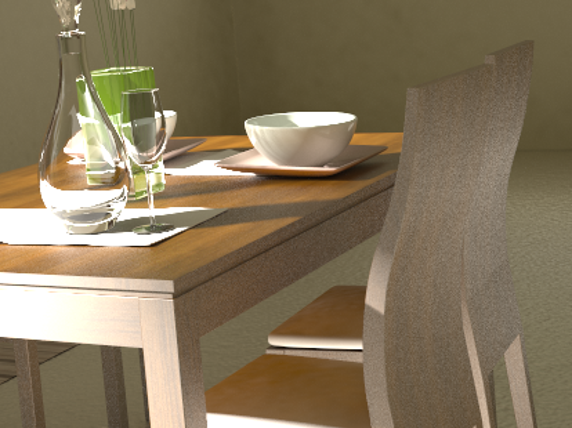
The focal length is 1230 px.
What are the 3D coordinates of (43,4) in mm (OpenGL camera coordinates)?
(-1306, 1125, -6486)

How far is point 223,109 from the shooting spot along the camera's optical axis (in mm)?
8271

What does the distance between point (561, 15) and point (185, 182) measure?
5339 millimetres

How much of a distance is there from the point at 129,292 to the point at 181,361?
0.12 metres

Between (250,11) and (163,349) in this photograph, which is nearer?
(163,349)

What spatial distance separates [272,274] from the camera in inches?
78.1

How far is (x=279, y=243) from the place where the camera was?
79.3 inches

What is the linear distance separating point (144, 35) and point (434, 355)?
558 cm

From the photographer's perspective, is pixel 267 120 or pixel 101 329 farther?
pixel 267 120

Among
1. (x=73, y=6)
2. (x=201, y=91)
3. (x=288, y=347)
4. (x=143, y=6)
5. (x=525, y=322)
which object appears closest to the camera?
(x=73, y=6)

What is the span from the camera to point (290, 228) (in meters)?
2.02

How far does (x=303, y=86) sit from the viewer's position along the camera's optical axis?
325 inches

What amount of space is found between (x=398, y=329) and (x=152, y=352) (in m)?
0.41

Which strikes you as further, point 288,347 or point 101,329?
point 288,347

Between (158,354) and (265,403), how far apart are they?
40 centimetres

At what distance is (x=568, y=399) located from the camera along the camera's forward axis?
3.38m

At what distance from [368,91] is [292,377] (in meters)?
5.96

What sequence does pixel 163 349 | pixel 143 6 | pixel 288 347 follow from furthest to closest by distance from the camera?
pixel 143 6 → pixel 288 347 → pixel 163 349

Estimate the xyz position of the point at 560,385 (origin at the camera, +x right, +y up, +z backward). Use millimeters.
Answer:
(760, -474, -3494)

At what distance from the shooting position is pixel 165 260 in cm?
183

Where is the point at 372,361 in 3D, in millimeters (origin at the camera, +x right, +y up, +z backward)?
(130, -221, -1891)

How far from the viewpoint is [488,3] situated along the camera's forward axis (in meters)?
7.57

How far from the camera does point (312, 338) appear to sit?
2.50 metres
